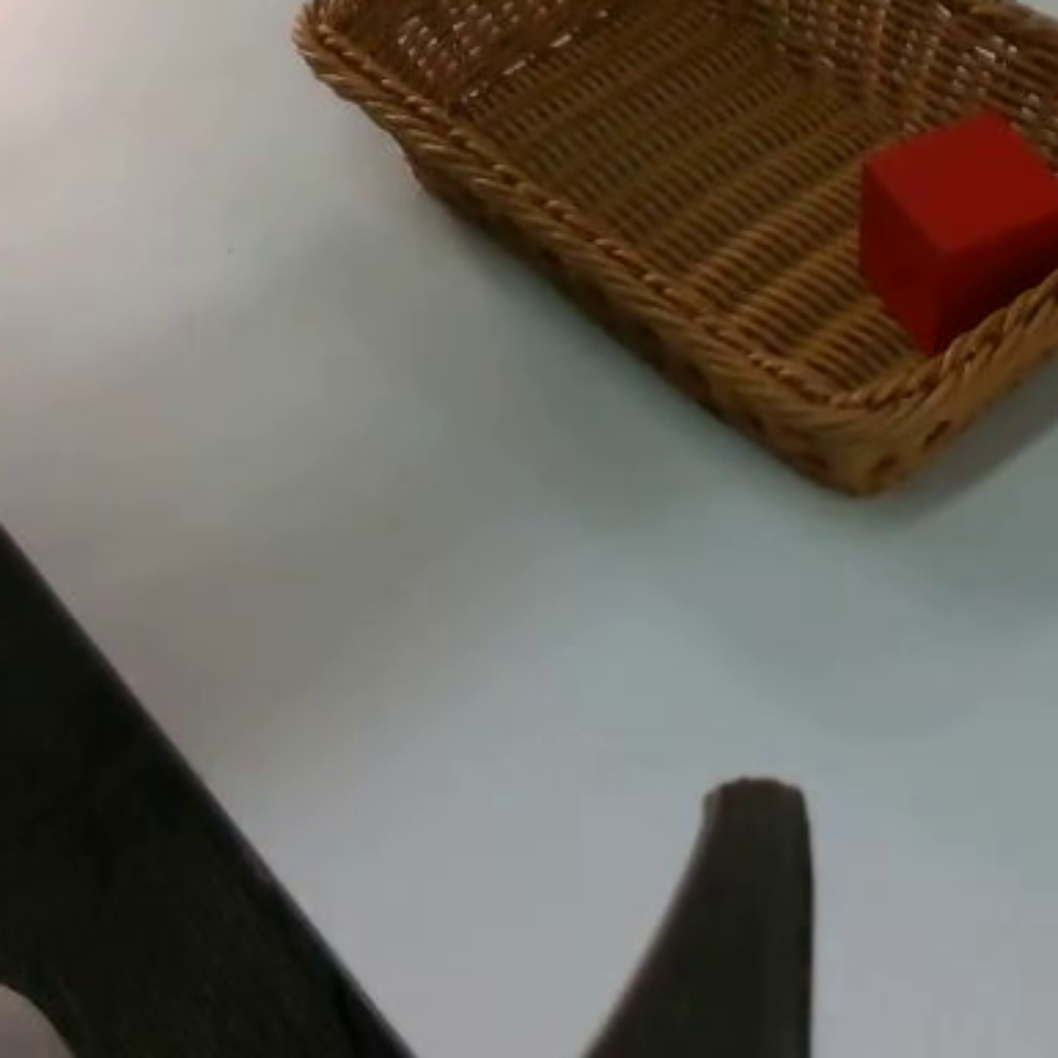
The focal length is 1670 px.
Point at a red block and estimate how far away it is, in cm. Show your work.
Location: (965, 212)
Edge pixels: (867, 279), (1041, 159)
Span in the image = sqrt((1041 - 867)^2 + (279 - 159)^2) = 211 px
Actual span: about 6.7 cm
Depth = focal length * actual span / span in the image = 1670 * 6.7 / 211 = 53.0 cm
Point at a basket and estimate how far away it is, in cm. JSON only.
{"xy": [641, 61], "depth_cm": 64.3}
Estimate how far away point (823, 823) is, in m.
0.429
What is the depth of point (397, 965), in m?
0.411
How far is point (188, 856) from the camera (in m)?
1.293
